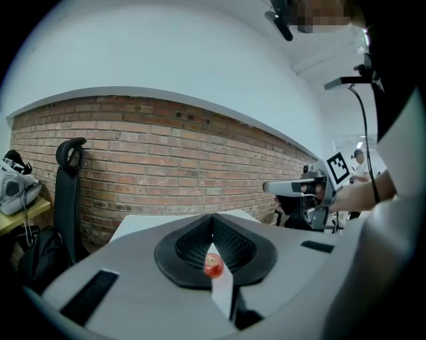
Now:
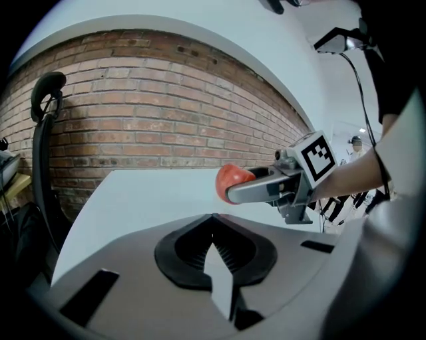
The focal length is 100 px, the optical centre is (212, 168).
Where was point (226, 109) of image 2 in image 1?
[221, 161]
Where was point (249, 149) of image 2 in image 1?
[247, 191]
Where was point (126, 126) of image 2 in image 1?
[138, 182]
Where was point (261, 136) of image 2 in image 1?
[257, 177]
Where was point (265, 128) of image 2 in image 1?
[260, 169]
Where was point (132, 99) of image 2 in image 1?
[143, 160]
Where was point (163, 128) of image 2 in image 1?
[168, 183]
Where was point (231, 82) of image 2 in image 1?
[224, 136]
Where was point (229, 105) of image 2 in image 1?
[223, 158]
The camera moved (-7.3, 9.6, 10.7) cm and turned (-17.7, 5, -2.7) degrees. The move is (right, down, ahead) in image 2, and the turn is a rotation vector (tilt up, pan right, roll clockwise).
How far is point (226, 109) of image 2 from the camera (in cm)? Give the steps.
Same point in image 1: (221, 161)
Lens distortion: too large to triangulate
Depth ~ 53.8 cm
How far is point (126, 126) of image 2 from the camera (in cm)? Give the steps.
Same point in image 1: (138, 182)
Lens distortion: too large to triangulate
Depth ~ 34.7 cm
